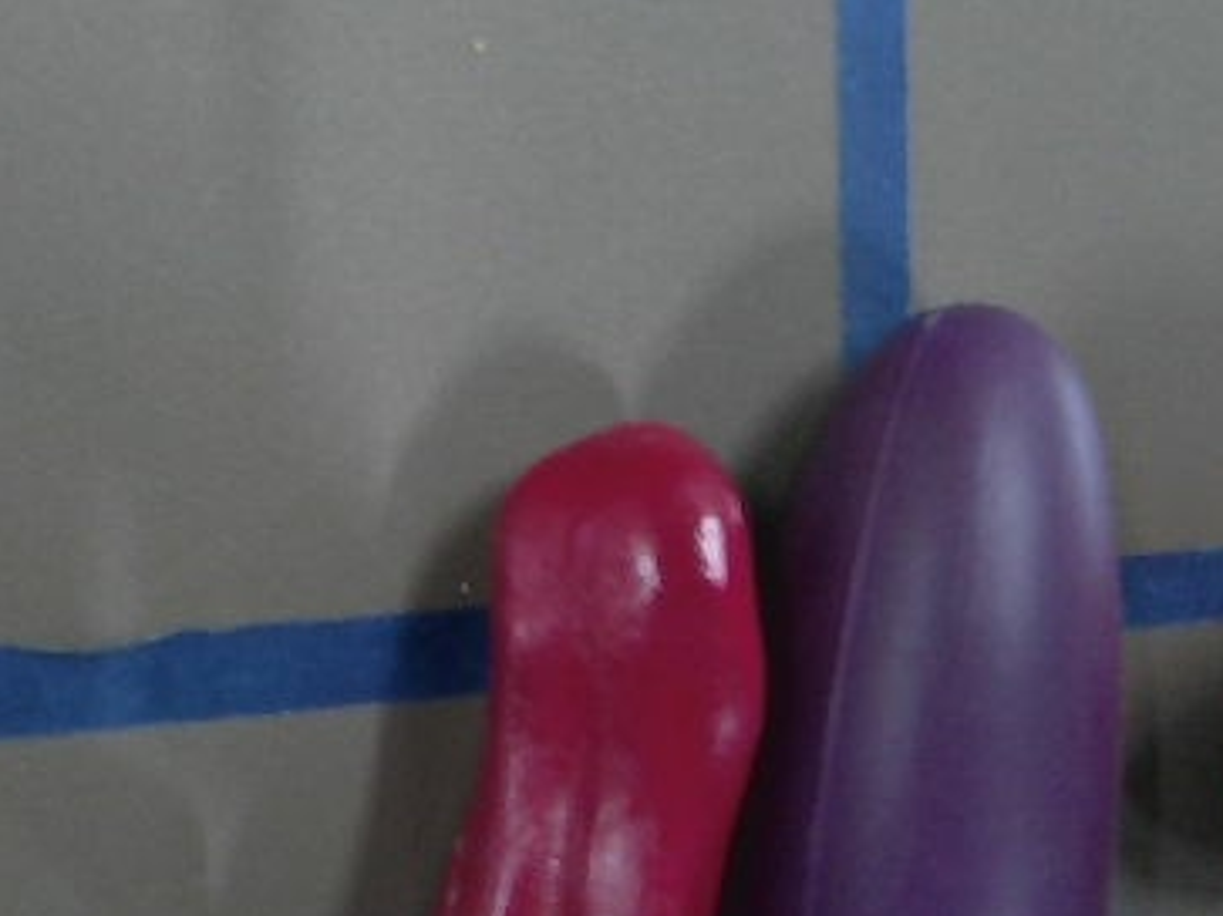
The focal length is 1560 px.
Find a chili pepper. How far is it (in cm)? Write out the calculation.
Location: (624, 688)
Edges: (488, 737), (747, 782)
Size in the image = √((747 − 488)² + (782 − 737)²) = 263 px
Physical size ≈ 2.6 cm
Distance = focal length × physical size / size in the image = 1560 × 2.6 / 263 = 15.4 cm
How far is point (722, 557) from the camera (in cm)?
16.1
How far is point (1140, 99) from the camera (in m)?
0.201
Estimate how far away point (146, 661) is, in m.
0.165
